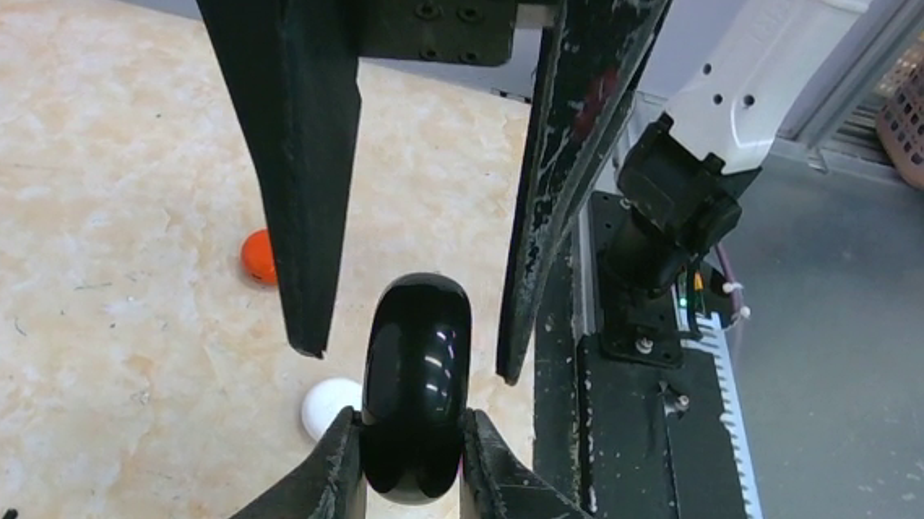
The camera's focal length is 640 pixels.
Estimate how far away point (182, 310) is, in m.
0.46
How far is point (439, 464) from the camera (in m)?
0.12
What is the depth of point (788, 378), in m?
0.53
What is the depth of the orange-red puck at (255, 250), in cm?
51.5
